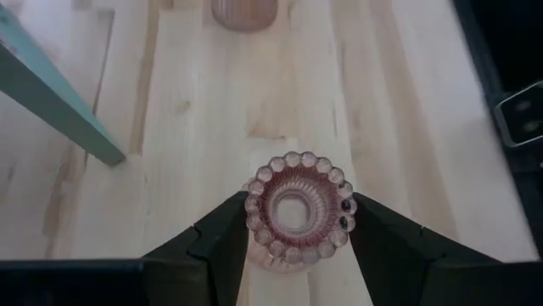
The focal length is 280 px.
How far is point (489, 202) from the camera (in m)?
0.231
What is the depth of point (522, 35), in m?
0.284
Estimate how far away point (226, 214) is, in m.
0.083
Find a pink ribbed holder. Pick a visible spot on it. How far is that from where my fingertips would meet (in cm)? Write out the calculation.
Where the fingertips would meet: pixel (299, 203), depth ≈ 11.0 cm
Pink ribbed holder: pixel (243, 15), depth ≈ 28.0 cm
Forward = object depth − fingertip depth = 28.0 − 11.0 = 17.0 cm
Right of the fingertips ≈ -4.1 cm
Down from the fingertips ≈ -16.2 cm
Distance = √(forward² + right² + down²) = √(17.0² + (-4.1)² + (-16.2)²) = 23.8 cm
